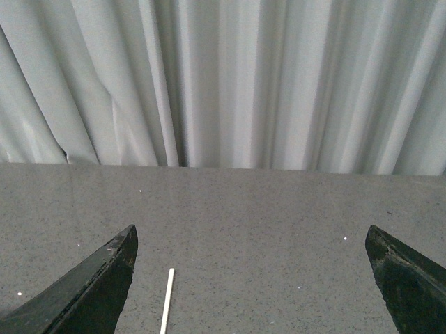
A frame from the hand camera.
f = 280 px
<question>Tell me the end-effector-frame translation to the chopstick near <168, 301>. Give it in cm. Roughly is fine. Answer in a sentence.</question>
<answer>From the current fingertip position, the chopstick near <168, 301> is reached by moving 9 centimeters to the left, 28 centimeters down and 17 centimeters forward.</answer>
